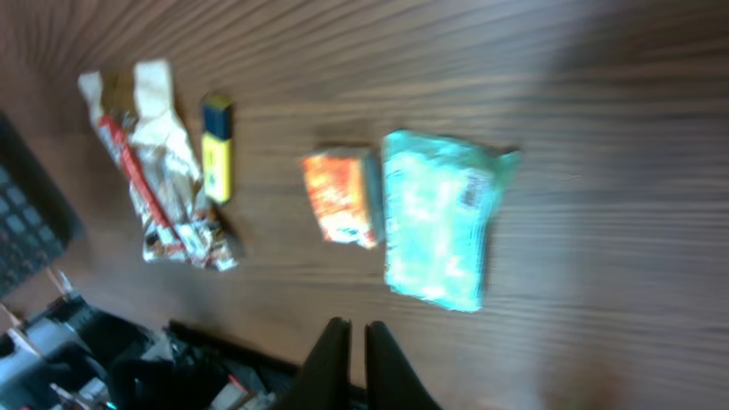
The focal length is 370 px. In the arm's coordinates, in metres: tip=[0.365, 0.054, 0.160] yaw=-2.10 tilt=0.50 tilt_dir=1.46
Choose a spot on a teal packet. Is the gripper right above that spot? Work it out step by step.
Teal packet: at (447, 174)
Where the gripper would land: (488, 116)
Offset right in the image ≈ -0.016 m
Offset up in the image ≈ -0.035 m
Image right, in the arm's axes = (cos(yaw), sin(yaw)) = (cos(-2.10), sin(-2.10)) = (-0.505, -0.863)
Image up, in the arm's axes = (-sin(yaw), cos(yaw)) = (0.863, -0.505)
Move = offset right × image right + offset up × image up = -0.016 × (-0.505, -0.863) + (-0.035) × (0.863, -0.505) = (-0.022, 0.031) m
New position = tip + move = (0.365, 0.054) + (-0.022, 0.031) = (0.343, 0.085) m
Distance to move = √((-0.022)² + 0.031²) = 0.038 m
Lined up (within 0.02 m)? 0.038 ≥ 0.02, so no
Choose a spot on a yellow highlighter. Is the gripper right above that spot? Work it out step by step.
Yellow highlighter: at (216, 103)
Where the gripper would land: (488, 116)
Offset right in the image ≈ -0.211 m
Offset up in the image ≈ -0.025 m, ignoring height (the point only appears above the landing spot because of the viewpoint)
Image right, in the arm's axes = (cos(yaw), sin(yaw)) = (cos(-2.10), sin(-2.10)) = (-0.505, -0.863)
Image up, in the arm's axes = (-sin(yaw), cos(yaw)) = (0.863, -0.505)
Move = offset right × image right + offset up × image up = -0.211 × (-0.505, -0.863) + (-0.025) × (0.863, -0.505) = (0.085, 0.195) m
New position = tip + move = (0.365, 0.054) + (0.085, 0.195) = (0.450, 0.249) m
Distance to move = √(0.085² + 0.195²) = 0.213 m
Lined up (within 0.02 m)? 0.213 ≥ 0.02, so no
